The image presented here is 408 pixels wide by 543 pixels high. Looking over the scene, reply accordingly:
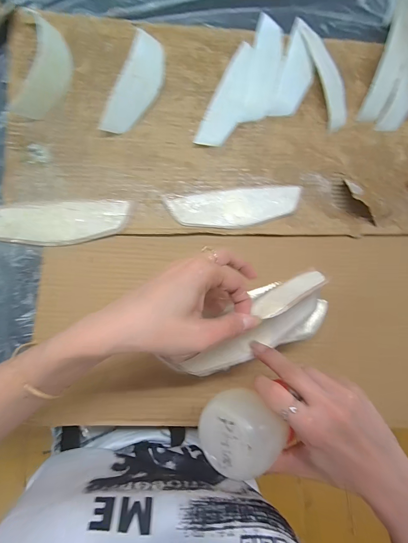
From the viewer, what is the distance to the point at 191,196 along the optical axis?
0.357m

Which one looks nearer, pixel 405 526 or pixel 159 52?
pixel 405 526

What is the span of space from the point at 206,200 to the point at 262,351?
0.644ft

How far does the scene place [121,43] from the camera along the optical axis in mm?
363

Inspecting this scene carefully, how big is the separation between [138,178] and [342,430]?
1.088 feet

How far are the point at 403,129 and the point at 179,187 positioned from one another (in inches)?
13.24

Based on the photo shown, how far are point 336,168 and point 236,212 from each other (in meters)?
0.157

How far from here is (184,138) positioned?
365mm

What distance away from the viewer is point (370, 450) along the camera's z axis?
0.218 meters

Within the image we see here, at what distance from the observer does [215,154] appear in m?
0.368

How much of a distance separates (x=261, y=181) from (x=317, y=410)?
27.2 cm

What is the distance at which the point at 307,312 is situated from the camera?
0.302 metres

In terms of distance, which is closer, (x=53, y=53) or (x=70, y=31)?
(x=53, y=53)

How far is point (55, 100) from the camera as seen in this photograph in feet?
1.111

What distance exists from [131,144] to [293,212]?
8.89 inches

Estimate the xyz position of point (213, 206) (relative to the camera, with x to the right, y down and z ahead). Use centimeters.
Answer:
(1.2, -8.3, 35.7)

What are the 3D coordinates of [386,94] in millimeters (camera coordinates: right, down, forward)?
(248, -241, 382)

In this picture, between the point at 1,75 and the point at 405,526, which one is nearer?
the point at 405,526

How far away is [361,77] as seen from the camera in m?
0.406

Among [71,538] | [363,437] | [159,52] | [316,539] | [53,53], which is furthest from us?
[316,539]

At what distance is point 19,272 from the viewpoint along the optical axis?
32.4 cm

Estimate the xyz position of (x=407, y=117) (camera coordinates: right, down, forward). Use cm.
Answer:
(29.4, -22.2, 40.6)

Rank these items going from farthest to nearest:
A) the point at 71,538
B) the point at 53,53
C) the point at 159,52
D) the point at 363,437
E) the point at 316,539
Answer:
the point at 316,539, the point at 159,52, the point at 53,53, the point at 363,437, the point at 71,538
